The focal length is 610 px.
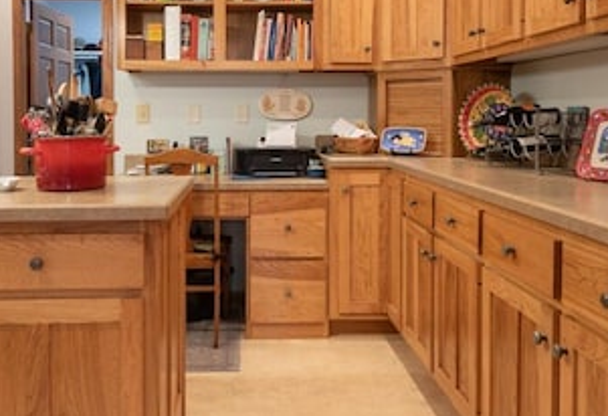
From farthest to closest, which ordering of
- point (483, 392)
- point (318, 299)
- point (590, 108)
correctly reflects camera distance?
point (318, 299) → point (590, 108) → point (483, 392)

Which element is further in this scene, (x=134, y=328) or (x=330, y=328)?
(x=330, y=328)

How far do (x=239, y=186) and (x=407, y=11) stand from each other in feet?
4.28

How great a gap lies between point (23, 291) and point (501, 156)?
2156mm

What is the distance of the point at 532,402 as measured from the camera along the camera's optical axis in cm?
170

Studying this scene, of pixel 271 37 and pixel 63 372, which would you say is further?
pixel 271 37

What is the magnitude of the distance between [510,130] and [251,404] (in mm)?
1551

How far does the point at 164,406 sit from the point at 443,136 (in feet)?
6.79

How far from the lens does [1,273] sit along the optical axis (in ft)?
5.00

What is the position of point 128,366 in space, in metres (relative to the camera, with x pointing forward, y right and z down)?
(1.59, -0.45, 0.39)

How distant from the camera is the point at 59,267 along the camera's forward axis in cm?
153

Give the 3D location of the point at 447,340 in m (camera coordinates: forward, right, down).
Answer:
(2.36, 0.52, 0.47)

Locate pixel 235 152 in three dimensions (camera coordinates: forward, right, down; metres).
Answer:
(3.36, -0.39, -0.32)

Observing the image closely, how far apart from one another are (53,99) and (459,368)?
5.33 feet

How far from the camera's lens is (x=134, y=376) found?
160 centimetres

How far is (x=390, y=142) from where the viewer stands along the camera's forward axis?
3.32 meters

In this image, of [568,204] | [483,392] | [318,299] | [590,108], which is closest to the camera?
[568,204]

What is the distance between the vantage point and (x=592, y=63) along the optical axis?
248 centimetres

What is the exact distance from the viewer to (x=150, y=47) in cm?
339

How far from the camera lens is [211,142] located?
3.65m

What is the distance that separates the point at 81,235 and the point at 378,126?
223cm

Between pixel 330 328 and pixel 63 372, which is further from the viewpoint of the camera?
pixel 330 328

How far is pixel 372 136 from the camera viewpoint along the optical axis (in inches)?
132
